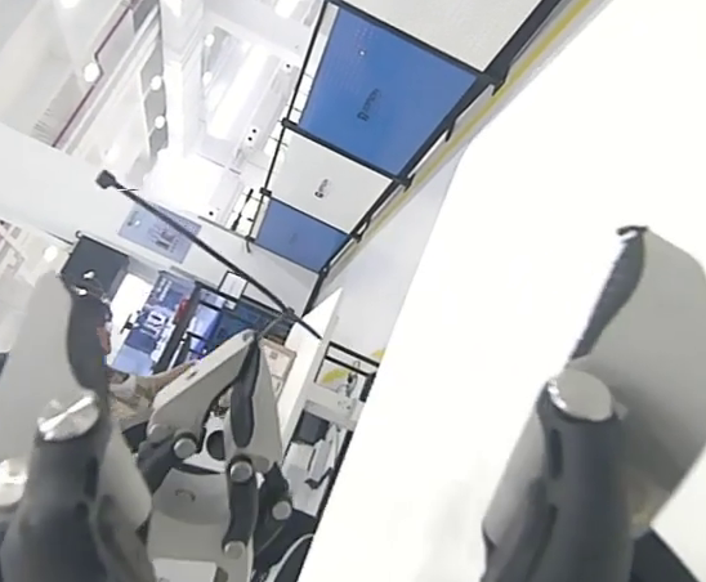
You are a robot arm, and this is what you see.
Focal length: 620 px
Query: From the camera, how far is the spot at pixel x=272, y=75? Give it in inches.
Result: 240.1 in
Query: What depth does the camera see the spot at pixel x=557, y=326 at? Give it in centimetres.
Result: 34.5 cm
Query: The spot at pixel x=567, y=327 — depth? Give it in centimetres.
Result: 33.3 cm
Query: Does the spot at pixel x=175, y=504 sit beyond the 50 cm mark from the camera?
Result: no
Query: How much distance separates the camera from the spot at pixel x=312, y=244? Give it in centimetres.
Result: 532.3 cm
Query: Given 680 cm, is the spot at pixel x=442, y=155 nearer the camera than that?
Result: yes
